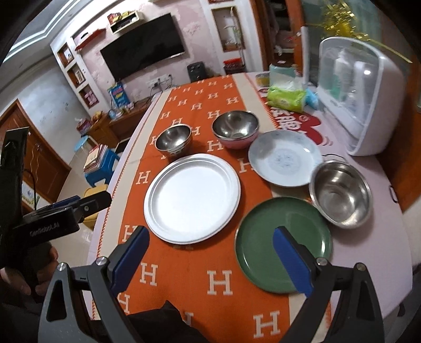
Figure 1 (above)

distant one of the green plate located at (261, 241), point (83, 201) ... The green plate located at (261, 241)
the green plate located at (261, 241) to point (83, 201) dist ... 26.8 cm
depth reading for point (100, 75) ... 156.2 cm
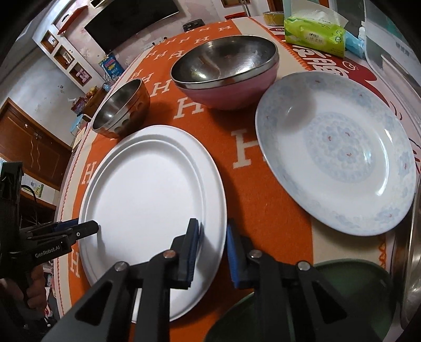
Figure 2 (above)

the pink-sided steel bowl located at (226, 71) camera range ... 16.4 cm
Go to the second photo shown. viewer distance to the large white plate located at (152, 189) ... 16.4 cm
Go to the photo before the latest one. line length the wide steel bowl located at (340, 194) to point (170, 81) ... 226.9 cm
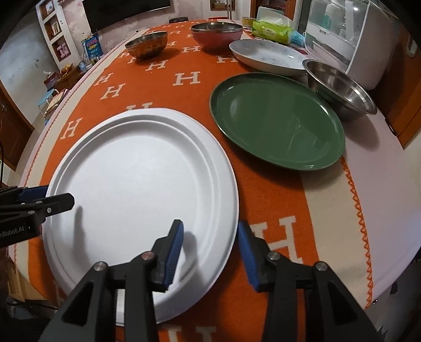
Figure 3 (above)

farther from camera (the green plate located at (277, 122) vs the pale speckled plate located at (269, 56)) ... The pale speckled plate
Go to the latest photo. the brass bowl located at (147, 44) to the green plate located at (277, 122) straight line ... 33.2 cm
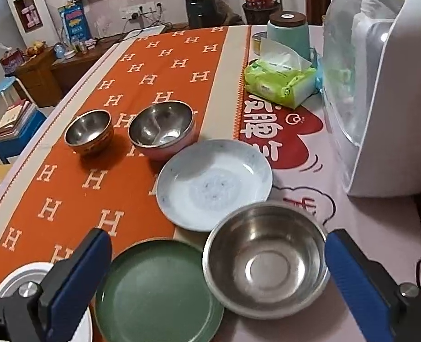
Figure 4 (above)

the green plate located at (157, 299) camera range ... 33.1 cm
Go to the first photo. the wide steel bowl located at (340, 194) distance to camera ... 26.6 cm
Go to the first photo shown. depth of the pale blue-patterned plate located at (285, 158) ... 35.3 cm
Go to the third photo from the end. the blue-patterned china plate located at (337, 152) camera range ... 11.5 cm
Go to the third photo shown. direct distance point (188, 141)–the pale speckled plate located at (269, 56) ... 30.4 cm
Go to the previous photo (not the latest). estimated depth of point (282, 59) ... 28.7 cm
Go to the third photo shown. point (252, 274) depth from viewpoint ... 7.0 cm
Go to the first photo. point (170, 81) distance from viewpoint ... 184.9 cm
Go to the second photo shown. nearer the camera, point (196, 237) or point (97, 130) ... Point (196, 237)
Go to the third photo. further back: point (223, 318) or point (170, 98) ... Point (170, 98)
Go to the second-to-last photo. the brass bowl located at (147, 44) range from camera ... 27.5 cm
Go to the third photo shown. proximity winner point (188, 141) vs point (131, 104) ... Point (188, 141)
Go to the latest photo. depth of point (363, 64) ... 26.2 cm
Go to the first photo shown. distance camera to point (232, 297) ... 22.1 cm
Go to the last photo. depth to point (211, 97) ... 61.3 cm
